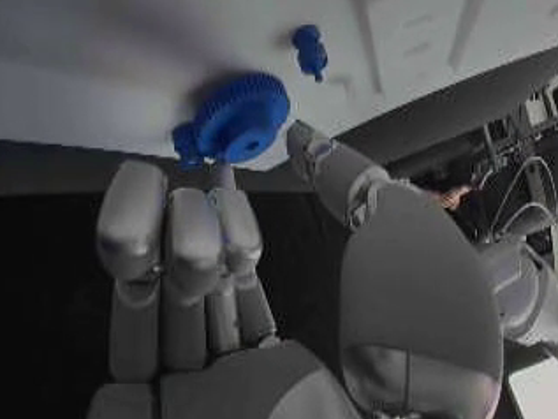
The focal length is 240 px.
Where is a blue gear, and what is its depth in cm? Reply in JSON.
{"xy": [242, 118], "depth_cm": 12.7}
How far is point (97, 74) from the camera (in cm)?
8.1
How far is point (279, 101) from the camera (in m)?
0.13
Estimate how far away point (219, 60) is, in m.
0.11
